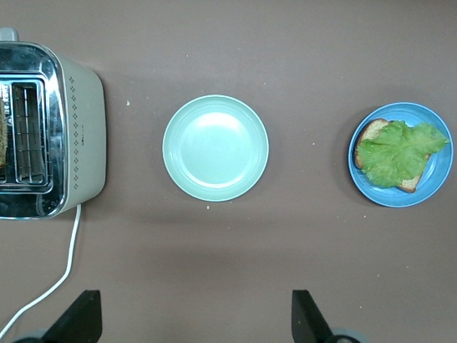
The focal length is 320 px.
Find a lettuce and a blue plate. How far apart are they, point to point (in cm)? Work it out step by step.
Lettuce: at (393, 157), depth ≈ 59.5 cm
Blue plate: at (414, 114), depth ≈ 60.9 cm
Gap in the image plane ≈ 9.7 cm
Depth gap = 60.9 - 59.5 = 1.4 cm
Total distance = sqrt(gap in the image plane^2 + depth gap^2) = sqrt(9.7^2 + 1.4^2) = 9.8 cm
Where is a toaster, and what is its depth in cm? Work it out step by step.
Pixel: (51, 95)
Opposite edges: (25, 42), (37, 218)
Apparent size = sqrt((37 - 25)^2 + (218 - 42)^2) = 176 px
True size ≈ 24.4 cm
Distance from the camera = focal length * true size / apparent size = 320 * 24.4 / 176 = 44.4 cm
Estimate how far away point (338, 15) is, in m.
0.599
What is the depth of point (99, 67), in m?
0.613
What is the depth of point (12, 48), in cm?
43.6
